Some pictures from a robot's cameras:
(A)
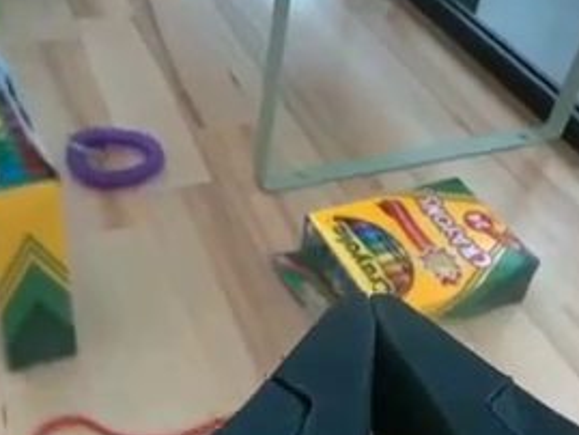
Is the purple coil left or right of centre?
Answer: left
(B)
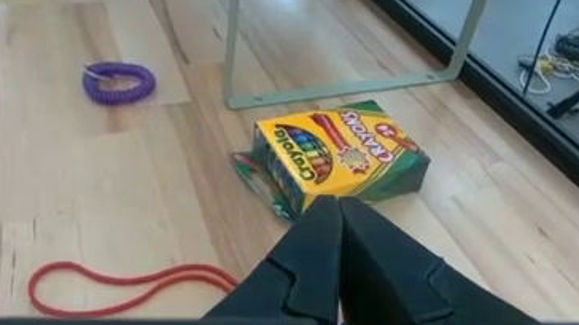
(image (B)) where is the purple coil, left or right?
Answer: left
